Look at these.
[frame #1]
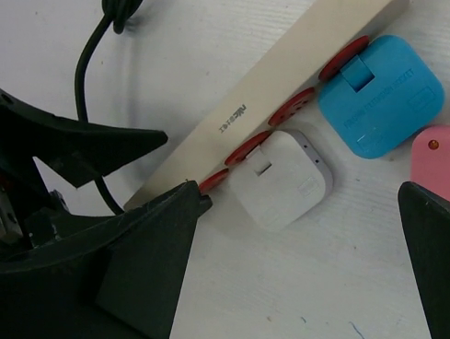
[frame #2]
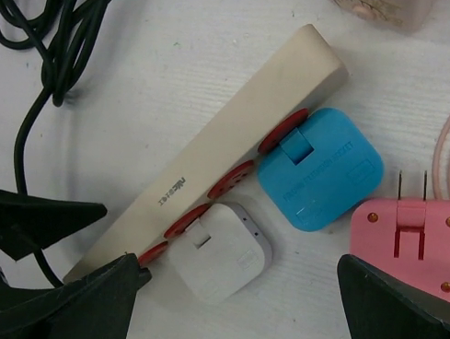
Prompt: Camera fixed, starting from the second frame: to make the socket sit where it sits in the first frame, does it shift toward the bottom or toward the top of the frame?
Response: toward the top

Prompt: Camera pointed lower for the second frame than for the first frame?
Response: no

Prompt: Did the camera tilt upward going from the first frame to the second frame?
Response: yes

